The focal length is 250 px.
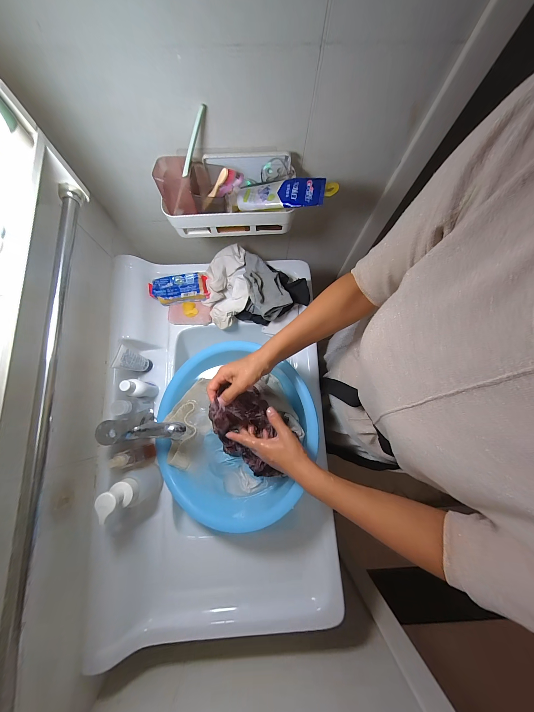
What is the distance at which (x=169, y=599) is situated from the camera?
1.661 feet

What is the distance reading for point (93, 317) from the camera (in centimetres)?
56.3

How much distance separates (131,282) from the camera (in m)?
0.62

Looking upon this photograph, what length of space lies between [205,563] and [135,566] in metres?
0.14

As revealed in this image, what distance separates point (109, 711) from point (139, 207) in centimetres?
101.3

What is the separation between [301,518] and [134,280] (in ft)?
2.28

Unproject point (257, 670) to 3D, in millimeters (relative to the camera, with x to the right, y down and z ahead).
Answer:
(-20, 653, 508)

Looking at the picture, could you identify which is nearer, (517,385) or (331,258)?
(517,385)

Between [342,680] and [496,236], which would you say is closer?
[496,236]

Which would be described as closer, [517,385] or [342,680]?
[517,385]

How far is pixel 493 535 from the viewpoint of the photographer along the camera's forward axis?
0.828 ft

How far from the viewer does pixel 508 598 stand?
0.750 feet

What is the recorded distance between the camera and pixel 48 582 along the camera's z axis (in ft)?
1.37

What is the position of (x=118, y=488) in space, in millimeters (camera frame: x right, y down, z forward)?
(-270, 242, 446)

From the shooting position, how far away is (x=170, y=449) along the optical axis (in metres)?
0.56

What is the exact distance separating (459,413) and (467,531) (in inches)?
7.38

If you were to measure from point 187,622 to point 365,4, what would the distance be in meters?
1.00

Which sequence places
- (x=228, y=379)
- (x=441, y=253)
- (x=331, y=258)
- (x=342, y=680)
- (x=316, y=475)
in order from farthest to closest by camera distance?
1. (x=331, y=258)
2. (x=342, y=680)
3. (x=228, y=379)
4. (x=316, y=475)
5. (x=441, y=253)

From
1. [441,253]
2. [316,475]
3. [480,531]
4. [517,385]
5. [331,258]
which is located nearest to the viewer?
[517,385]

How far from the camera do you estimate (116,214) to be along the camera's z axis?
0.58 metres

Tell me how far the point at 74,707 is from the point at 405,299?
873 mm

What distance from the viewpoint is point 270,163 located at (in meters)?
0.47

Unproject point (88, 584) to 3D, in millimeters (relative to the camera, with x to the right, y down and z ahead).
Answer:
(-331, 425, 455)
